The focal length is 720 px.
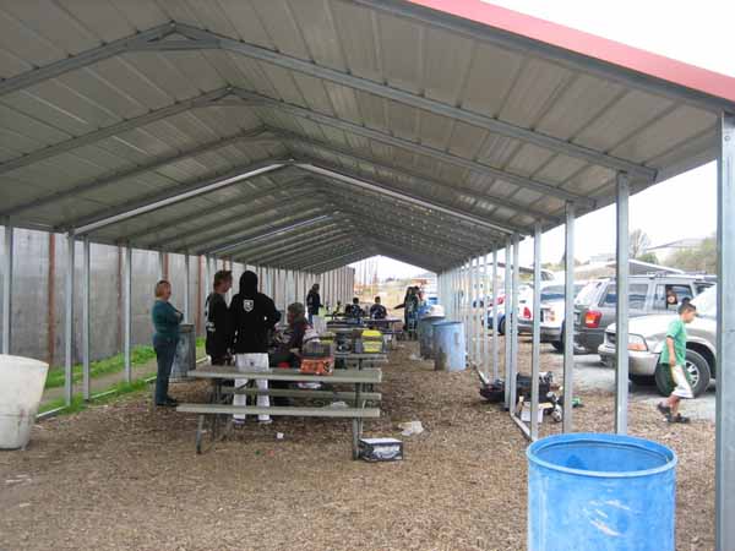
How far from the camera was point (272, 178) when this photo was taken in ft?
36.3

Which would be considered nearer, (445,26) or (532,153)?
(445,26)

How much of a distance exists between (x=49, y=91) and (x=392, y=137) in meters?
2.81

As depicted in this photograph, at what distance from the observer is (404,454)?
22.4 ft

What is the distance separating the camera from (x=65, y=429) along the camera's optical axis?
317 inches

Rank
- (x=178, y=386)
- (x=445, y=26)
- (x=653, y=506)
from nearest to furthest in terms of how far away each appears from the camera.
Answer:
(x=653, y=506)
(x=445, y=26)
(x=178, y=386)

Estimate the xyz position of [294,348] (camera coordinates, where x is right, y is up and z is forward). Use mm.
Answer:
(-904, -904, 8922)

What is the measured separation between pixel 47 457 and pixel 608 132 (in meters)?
5.69

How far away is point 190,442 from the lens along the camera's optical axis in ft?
23.9

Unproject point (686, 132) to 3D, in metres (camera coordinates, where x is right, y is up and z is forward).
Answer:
(1.70, 0.76, 3.82)

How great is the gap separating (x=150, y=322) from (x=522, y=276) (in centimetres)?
2614

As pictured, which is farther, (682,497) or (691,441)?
(691,441)

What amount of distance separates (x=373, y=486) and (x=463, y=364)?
876cm

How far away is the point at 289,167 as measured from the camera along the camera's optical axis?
10188 mm

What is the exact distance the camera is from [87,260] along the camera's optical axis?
9844mm

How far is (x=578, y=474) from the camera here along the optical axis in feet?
9.39

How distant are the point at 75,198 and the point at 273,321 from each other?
2.68m

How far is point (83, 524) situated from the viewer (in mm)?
4836

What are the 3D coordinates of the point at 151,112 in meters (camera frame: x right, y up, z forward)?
(-1.97, 1.49, 6.56)

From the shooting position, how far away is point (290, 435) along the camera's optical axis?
302 inches

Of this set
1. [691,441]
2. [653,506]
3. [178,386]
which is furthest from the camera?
[178,386]

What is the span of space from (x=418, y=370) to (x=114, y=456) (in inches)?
314
